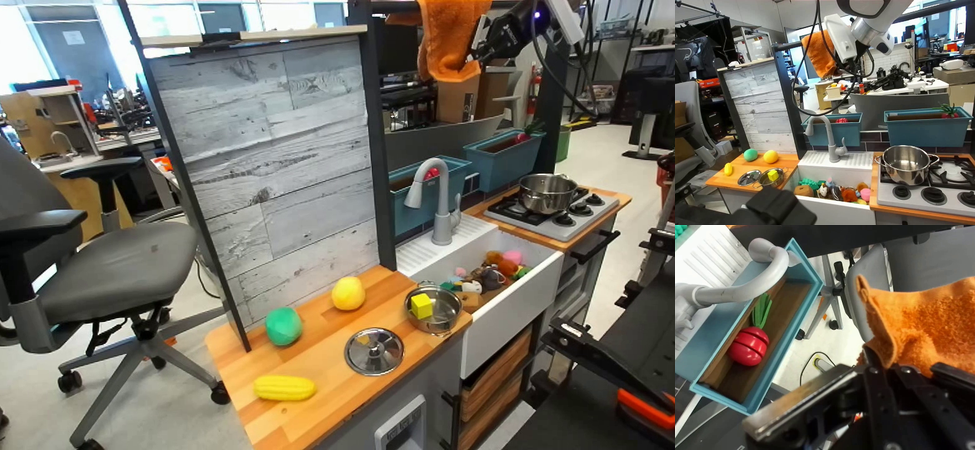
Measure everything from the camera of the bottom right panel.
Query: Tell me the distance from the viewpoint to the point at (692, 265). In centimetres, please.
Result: 40.1 centimetres
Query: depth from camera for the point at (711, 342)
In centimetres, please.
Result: 31.9 centimetres
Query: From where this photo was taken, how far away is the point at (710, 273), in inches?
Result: 16.6 inches
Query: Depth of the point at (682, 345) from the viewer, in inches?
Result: 15.0 inches
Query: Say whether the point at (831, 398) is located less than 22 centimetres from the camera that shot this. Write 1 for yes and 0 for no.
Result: 1
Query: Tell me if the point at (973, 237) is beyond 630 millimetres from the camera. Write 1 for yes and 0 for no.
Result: 1
